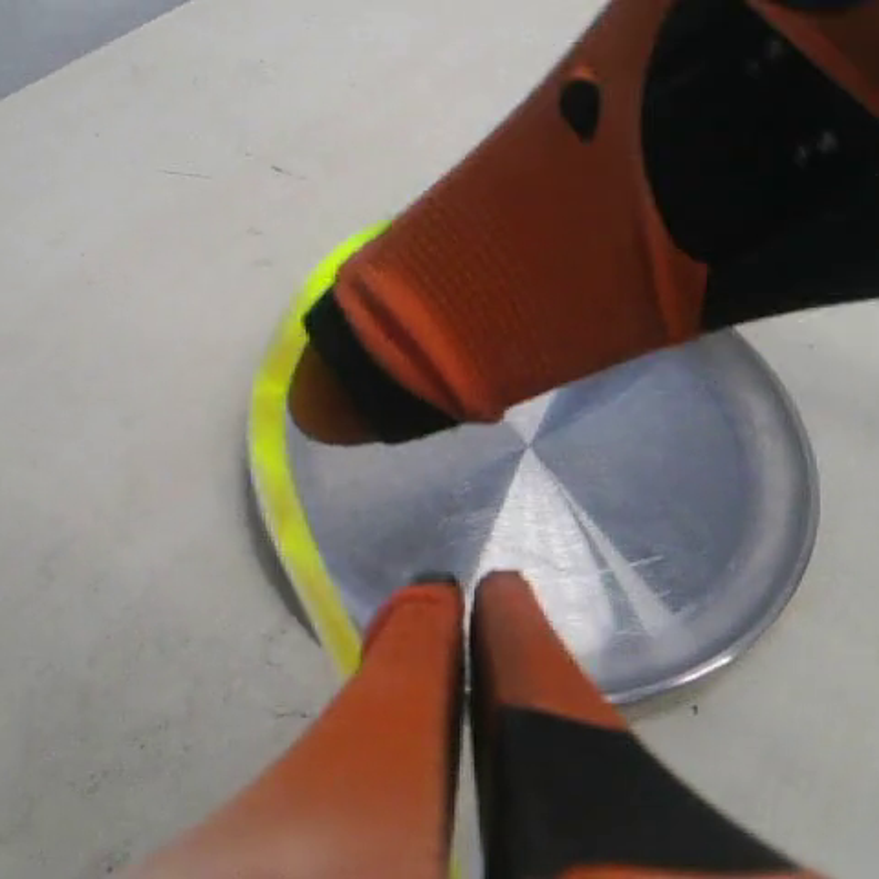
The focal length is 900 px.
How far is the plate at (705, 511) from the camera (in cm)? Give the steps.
Actual span ~ 25.7 cm
Edge pixels: (249, 417), (799, 580)
Span in pixels = sqrt((799 - 249)**2 + (580 - 417)**2) = 574 px
Distance = focal length * actual span / span in pixels = 900 * 25.7 / 574 = 40.3 cm
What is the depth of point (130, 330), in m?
0.469
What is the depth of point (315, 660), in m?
0.365
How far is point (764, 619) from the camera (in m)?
0.381
